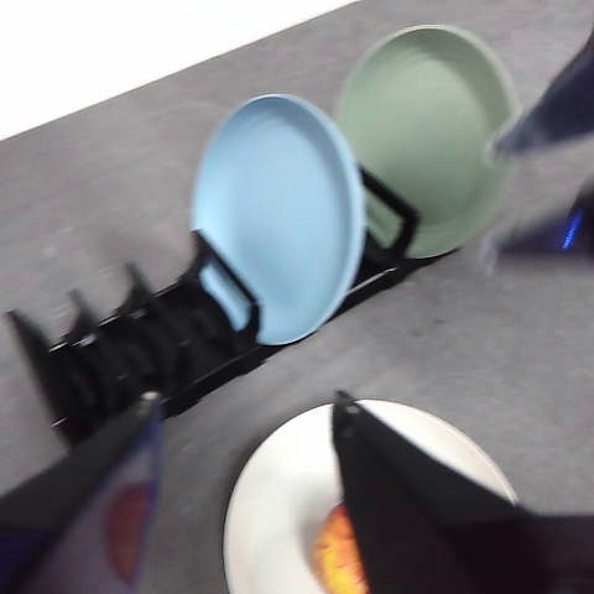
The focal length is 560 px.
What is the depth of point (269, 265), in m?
0.501
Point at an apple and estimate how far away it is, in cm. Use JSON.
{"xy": [335, 550], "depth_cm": 34.1}
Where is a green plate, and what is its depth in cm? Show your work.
Location: (423, 124)
Edge pixels: (387, 36), (485, 219)
Apparent span = √((485 − 387)² + (219 − 36)²) = 208 px
Real span ≈ 18.6 cm
Distance = focal length × real span / apparent span = 560 × 18.6 / 208 = 50.1 cm
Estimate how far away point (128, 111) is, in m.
0.765
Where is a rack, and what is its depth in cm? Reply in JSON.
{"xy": [115, 359], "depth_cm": 48.7}
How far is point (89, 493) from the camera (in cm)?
8.6
